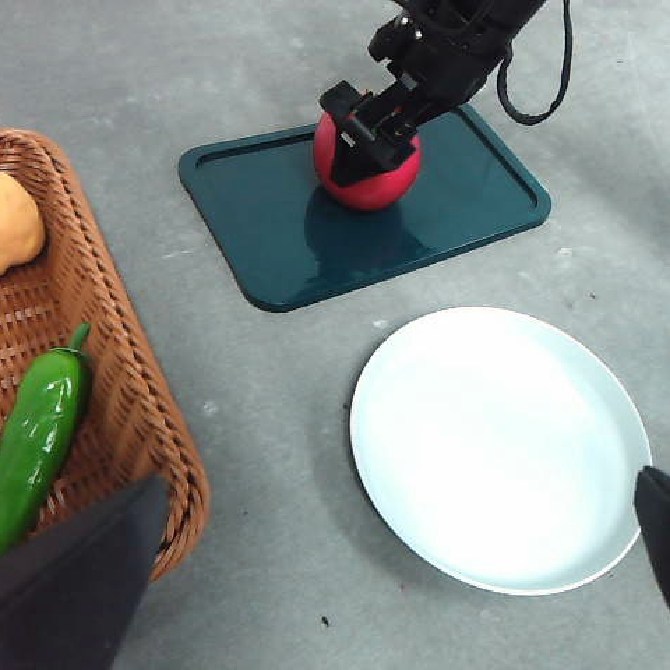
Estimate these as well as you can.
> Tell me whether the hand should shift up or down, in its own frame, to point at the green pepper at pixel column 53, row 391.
For pointing at the green pepper at pixel column 53, row 391, the required vertical shift in the tool frame is down.
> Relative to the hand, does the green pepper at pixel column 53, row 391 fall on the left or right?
The green pepper at pixel column 53, row 391 lies to the gripper's left.
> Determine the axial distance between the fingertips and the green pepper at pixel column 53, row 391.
The approach-axis offset between the TCP and the green pepper at pixel column 53, row 391 is 18cm.
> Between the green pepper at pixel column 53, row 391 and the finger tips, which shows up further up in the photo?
In the photo, the green pepper at pixel column 53, row 391 appears further up.
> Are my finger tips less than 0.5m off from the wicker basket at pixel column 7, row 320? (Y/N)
Y
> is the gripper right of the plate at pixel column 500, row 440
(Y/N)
N
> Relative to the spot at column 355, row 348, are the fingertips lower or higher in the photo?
The fingertips are lower in the photo.
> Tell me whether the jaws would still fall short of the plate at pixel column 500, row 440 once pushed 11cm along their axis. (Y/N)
Y
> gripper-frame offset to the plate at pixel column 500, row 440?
Measured from the fingertips in the gripper's frame, the plate at pixel column 500, row 440 lies 6cm to the right, 13cm down and 24cm forward.
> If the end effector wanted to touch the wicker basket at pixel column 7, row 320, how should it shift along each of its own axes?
In the end effector's own frame, reaching the wicker basket at pixel column 7, row 320 takes a move of 23cm to the left, 5cm down and 25cm forward.
